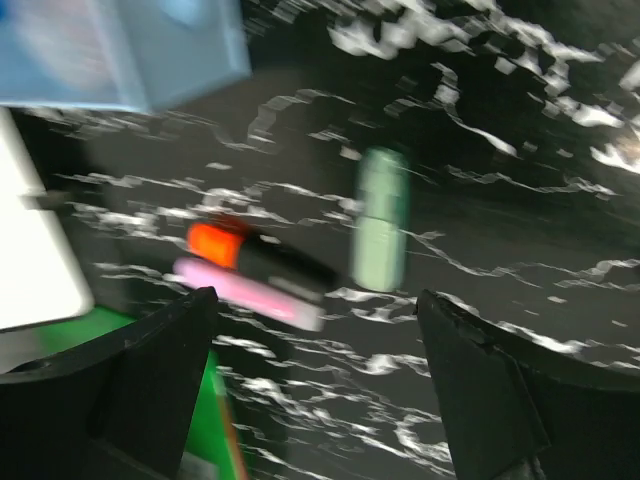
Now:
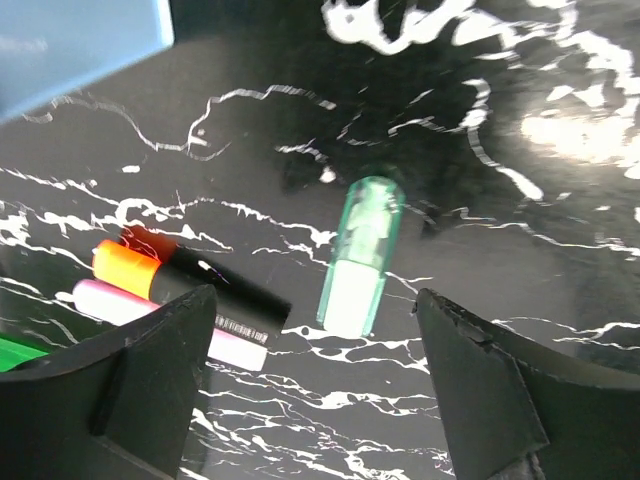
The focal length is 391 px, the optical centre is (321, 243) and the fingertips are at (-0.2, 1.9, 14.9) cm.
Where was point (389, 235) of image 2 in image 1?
[401, 198]
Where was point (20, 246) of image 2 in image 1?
[142, 237]
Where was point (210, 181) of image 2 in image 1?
[269, 168]
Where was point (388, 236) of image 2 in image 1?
[401, 199]
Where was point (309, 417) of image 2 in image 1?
[359, 384]
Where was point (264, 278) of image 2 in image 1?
[310, 245]
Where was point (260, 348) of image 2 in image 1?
[312, 311]
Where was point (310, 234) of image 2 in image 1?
[342, 203]
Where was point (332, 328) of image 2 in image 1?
[367, 287]
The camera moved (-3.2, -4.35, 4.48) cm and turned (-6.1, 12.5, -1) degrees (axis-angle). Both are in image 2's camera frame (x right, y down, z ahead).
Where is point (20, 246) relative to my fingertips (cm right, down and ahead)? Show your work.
Match in image 1: (142, 237)
Lens distortion: small
With the camera's turn undone = (142, 237) rotated by (6.1, -12.5, 1) degrees = (24, 187)
Disparity in y = 187 − 246 = -59 px
Pixels from centre = 187 − 243 = -56 px
Depth = (focal length × move down − pixels from centre × move ahead) ÷ disparity = (391 × (-4.35) − (-56) × 4.48) ÷ (-59) = (-1700.85 − (-250.88)) ÷ (-59) = -1449.97 ÷ (-59) = 24.6 cm
Right of the camera ≈ -19.2 cm
Down from the camera ≈ 0.2 cm
Offset = (right, down, depth) − fingertips = (-19.2, 0.2, 24.6) − (-0.2, 1.9, 14.9) = (-19.0, -1.7, 9.7) cm
Between the fingers? no
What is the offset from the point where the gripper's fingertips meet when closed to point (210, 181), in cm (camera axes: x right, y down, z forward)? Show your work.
Match in image 1: (269, 168)
Lens distortion: small
With the camera's turn undone = (269, 168) rotated by (6.1, -12.5, 1) degrees = (177, 116)
Disparity in y = 116 − 181 = -65 px
Pixels from centre = 116 − 243 = -127 px
Depth = (focal length × move down − pixels from centre × move ahead) ÷ disparity = (391 × (-4.35) − (-127) × 4.48) ÷ (-65) = (-1700.85 − (-568.96)) ÷ (-65) = -1131.89 ÷ (-65) = 17.4 cm
Right of the camera = (x − centre x) × depth ÷ focal length = (210 − 321) × 17.4 ÷ 391 = -4.9 cm
Down from the camera = (y − centre y) × depth ÷ focal length = (181 − 243) × 17.4 ÷ 391 = -2.8 cm
Offset = (right, down, depth) − fingertips = (-4.9, -2.8, 17.4) − (-0.2, 1.9, 14.9) = (-4.7, -4.7, 2.5) cm
Between the fingers? no
